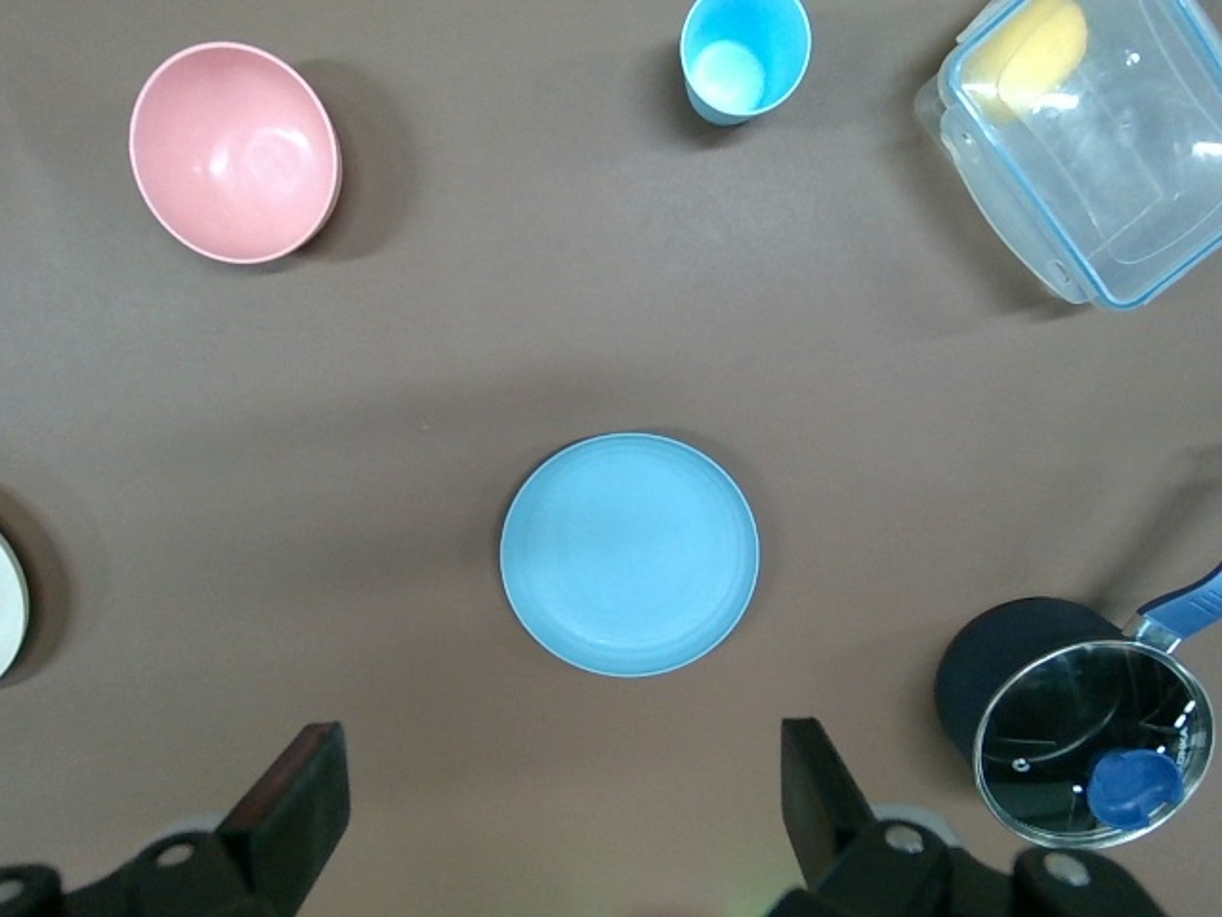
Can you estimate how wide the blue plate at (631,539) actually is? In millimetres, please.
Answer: 202
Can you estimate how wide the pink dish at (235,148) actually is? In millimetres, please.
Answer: 137
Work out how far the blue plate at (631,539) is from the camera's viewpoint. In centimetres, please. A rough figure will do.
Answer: 59
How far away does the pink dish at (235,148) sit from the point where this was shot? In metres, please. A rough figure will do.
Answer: 0.52
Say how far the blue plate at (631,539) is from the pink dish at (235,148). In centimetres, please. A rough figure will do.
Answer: 40
